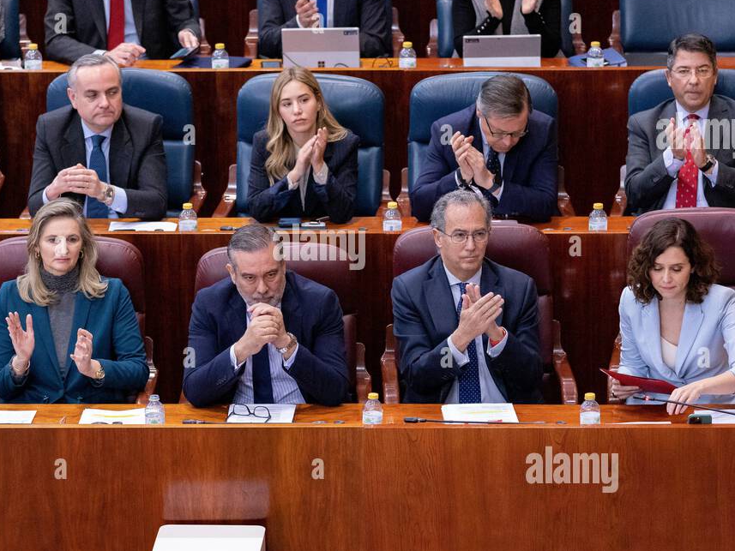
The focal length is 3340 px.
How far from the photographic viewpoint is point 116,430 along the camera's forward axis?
6.47m

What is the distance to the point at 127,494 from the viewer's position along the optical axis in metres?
6.49

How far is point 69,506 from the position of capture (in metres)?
6.50

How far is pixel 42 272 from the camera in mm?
7600

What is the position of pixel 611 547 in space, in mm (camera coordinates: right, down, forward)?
(470, 525, 6451)

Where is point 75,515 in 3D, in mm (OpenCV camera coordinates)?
(-570, 468, 6503)

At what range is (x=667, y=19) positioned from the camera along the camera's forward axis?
1045 cm

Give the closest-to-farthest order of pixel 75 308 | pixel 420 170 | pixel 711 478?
pixel 711 478, pixel 75 308, pixel 420 170

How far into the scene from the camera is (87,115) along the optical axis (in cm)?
877

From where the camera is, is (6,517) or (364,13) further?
(364,13)

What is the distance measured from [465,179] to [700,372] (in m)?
1.30

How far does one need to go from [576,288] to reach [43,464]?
6.81ft

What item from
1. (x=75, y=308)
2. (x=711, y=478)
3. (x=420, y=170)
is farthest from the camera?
(x=420, y=170)

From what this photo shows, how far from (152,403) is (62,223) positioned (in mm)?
959

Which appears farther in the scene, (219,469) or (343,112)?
(343,112)

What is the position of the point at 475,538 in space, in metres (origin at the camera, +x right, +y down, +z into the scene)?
(0.21, 0.51, 6.47)

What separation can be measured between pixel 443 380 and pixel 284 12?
3276mm

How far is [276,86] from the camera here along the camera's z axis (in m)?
8.60

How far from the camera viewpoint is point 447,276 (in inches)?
296

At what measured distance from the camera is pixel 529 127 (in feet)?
28.3

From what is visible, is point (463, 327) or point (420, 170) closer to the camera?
point (463, 327)

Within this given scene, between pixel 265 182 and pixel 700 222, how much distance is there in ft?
4.40

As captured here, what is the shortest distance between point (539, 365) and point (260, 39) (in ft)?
10.7
